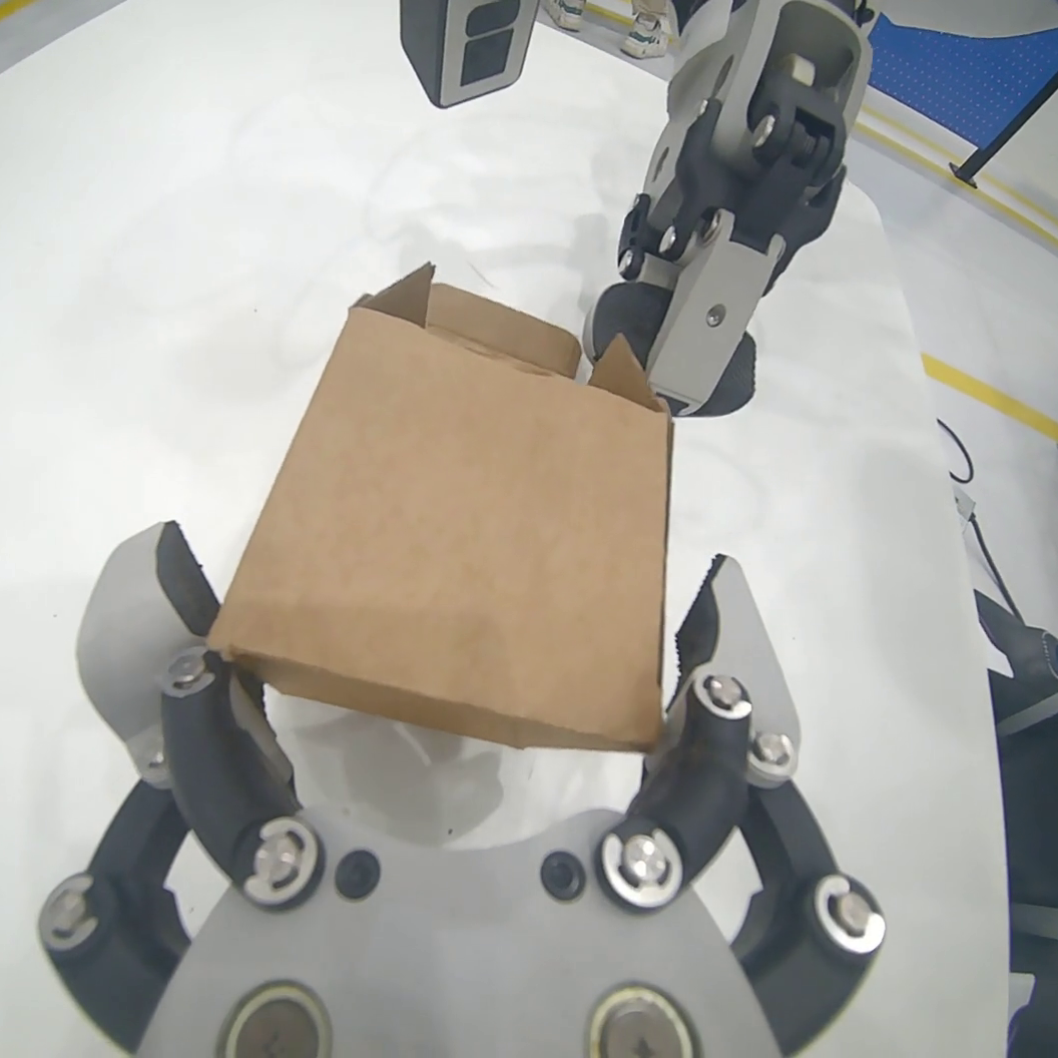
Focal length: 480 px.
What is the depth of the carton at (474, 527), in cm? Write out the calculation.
Real size: about 8.3 cm
Edge pixels: (289, 450), (664, 607)
Size in pixels = sqrt((664 - 289)^2 + (607 - 450)^2) = 407 px
Distance = focal length * real size / size in pixels = 480 * 8.3 / 407 = 9.8 cm
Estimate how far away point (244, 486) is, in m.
0.17
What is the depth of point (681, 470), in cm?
22.3
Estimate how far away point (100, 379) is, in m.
0.17
